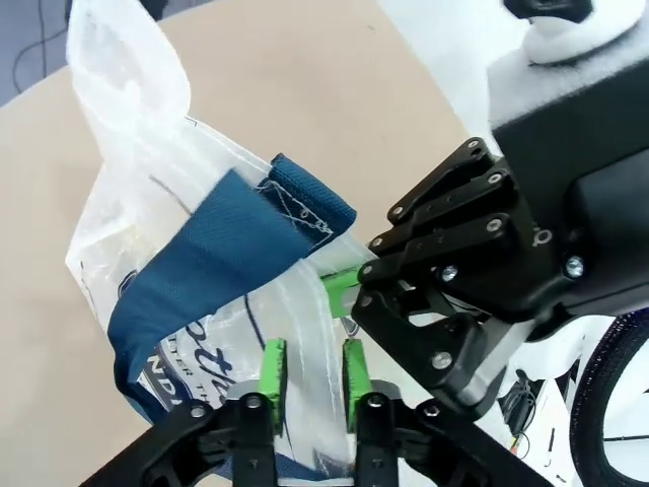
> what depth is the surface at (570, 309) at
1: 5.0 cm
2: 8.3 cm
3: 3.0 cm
2
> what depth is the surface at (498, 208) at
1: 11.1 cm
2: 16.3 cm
1
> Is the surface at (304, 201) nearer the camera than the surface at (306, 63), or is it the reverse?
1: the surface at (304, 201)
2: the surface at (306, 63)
1
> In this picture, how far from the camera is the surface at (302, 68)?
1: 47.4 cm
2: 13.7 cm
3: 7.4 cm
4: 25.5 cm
1
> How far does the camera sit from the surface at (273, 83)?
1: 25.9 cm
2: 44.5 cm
2
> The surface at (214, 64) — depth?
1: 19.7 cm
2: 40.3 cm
2
